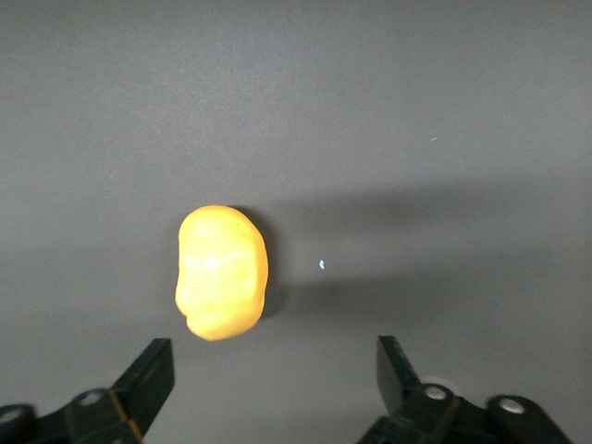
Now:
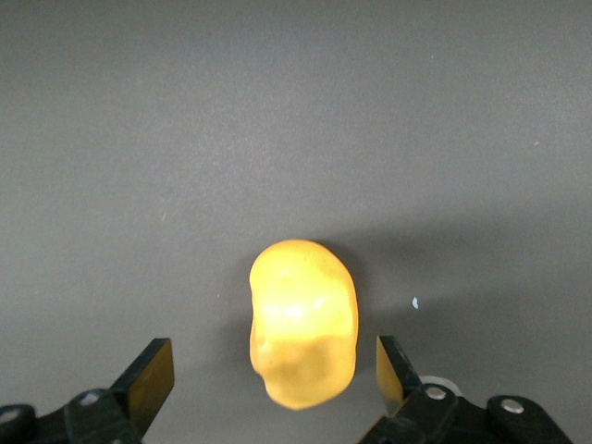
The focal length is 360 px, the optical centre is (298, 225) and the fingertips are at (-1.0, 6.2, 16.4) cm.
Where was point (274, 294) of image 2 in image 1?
[196, 250]
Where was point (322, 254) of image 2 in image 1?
[237, 219]
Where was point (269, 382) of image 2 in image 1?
[189, 317]
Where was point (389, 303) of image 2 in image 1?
[298, 263]
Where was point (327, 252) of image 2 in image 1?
[244, 218]
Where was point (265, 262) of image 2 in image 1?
[189, 223]
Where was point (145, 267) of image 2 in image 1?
[95, 217]
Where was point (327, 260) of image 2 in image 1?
[241, 224]
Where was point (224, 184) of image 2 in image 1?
[165, 151]
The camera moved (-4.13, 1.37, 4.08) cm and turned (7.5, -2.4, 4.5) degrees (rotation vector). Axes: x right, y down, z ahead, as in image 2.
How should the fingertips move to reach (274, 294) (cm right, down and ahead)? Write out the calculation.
In image 1: (196, 250)
Lens distortion: small
Without the rotation = (196, 250) rotated by (-7.5, 2.4, -4.5) degrees = (214, 305)
Parallax in x = 214 - 274 = -60 px
Pixels from centre = 214 - 298 = -84 px
Depth = (focal length * move right - pixels from centre * move ahead) / parallax = (360 * (-4.13) - (-84) * 4.08) / (-60) = (-1486.8 - (-342.72)) / (-60) = -1144.08 / (-60) = 19.1 cm
Right of the camera = (x - centre x) * depth / focal length = (274 - 298) * 19.1 / 360 = -1.3 cm
Down from the camera = (y - centre y) * depth / focal length = (294 - 225) * 19.1 / 360 = 3.7 cm
From the fingertips = (right, down, depth) - fingertips = (-1.3, 3.7, 19.1) - (-1.0, 6.2, 16.4) = (-0.3, -2.5, 2.7) cm
Is that point where the fingertips would close? no
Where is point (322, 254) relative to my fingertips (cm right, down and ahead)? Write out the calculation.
In image 1: (237, 219)
Lens distortion: small
Without the rotation = (237, 219) rotated by (-7.5, 2.4, -4.5) degrees = (254, 270)
Parallax in x = 254 - 322 = -68 px
Pixels from centre = 254 - 298 = -44 px
Depth = (focal length * move right - pixels from centre * move ahead) / parallax = (360 * (-4.13) - (-44) * 4.08) / (-68) = (-1486.8 - (-179.52)) / (-68) = -1307.28 / (-68) = 19.2 cm
Right of the camera = (x - centre x) * depth / focal length = (322 - 298) * 19.2 / 360 = 1.3 cm
Down from the camera = (y - centre y) * depth / focal length = (254 - 225) * 19.2 / 360 = 1.5 cm
From the fingertips = (right, down, depth) - fingertips = (1.3, 1.5, 19.2) - (-1.0, 6.2, 16.4) = (2.3, -4.7, 2.8) cm
Is that point where the fingertips would close? no
